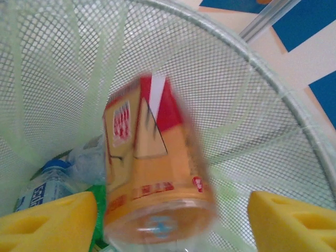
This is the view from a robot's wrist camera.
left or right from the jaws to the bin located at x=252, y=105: Right.
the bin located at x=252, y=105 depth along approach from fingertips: 11 cm.
